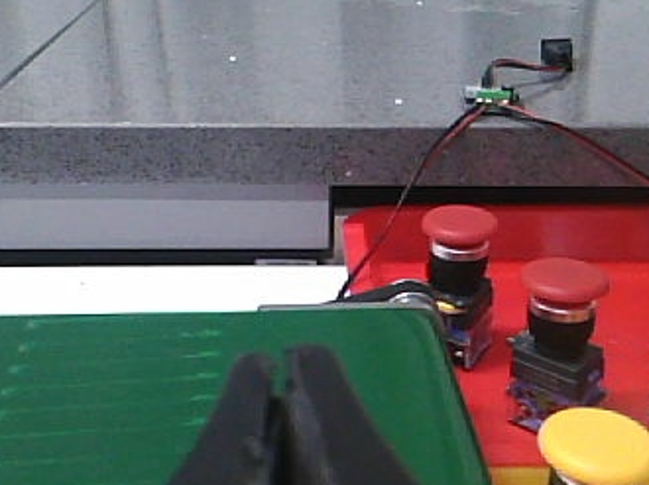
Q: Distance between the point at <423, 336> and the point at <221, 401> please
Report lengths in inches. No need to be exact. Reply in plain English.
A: The segment joining the point at <423, 336> and the point at <221, 401> has a length of 12 in.
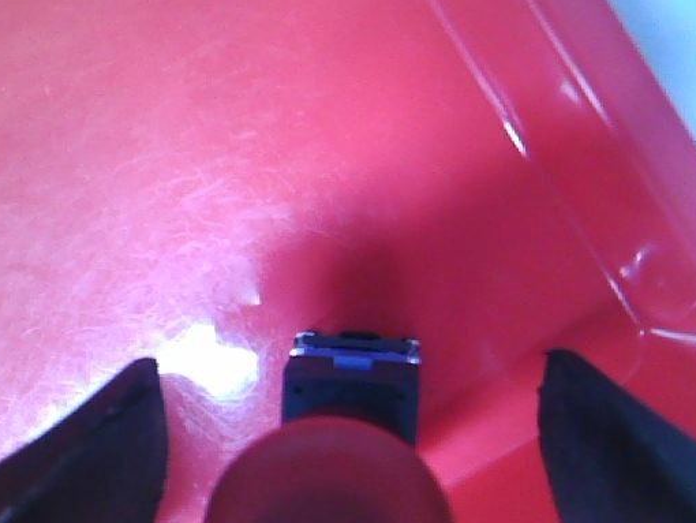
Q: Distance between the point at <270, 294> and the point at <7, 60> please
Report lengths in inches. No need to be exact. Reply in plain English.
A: The segment joining the point at <270, 294> and the point at <7, 60> has a length of 4 in.
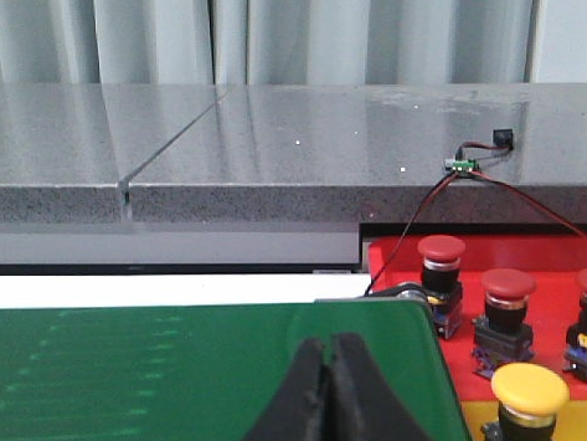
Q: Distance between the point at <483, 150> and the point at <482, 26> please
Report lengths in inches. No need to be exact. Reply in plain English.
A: The segment joining the point at <483, 150> and the point at <482, 26> has a length of 23 in.
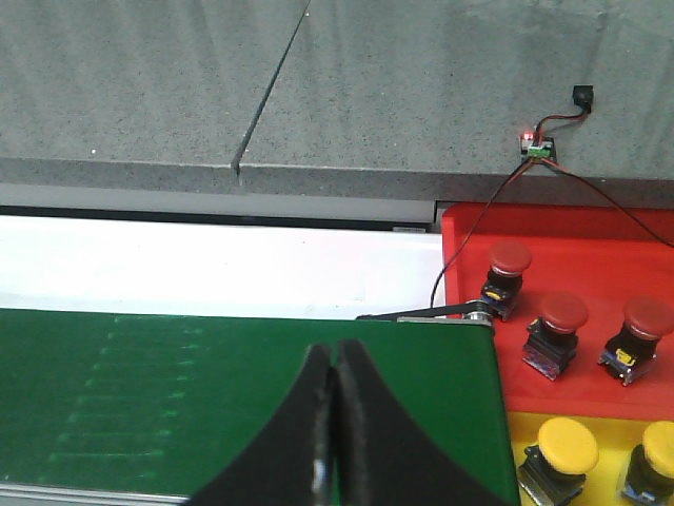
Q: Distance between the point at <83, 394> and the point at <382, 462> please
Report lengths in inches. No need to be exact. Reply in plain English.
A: The segment joining the point at <83, 394> and the point at <382, 462> has a length of 16 in.
